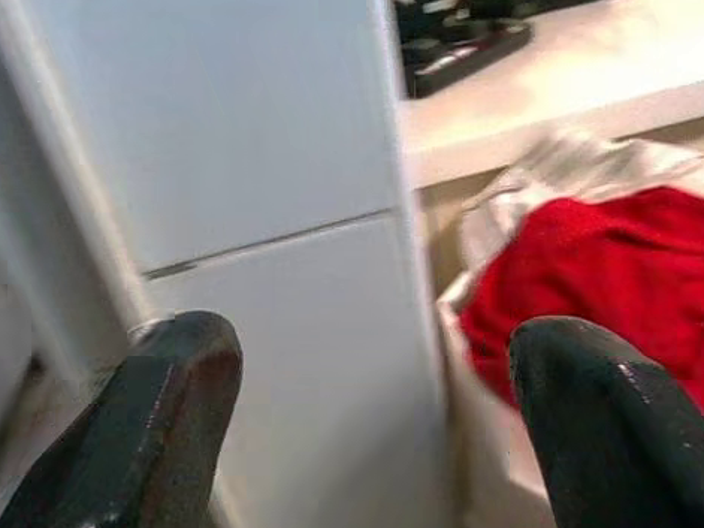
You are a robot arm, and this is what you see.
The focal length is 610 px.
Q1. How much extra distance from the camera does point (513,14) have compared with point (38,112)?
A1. approximately 53.4 centimetres

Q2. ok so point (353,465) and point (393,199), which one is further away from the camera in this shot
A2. point (353,465)

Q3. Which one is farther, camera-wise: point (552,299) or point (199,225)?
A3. point (552,299)

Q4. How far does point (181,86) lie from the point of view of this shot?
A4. approximately 25.4 centimetres

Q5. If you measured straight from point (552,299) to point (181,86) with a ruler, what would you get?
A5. approximately 25.7 centimetres

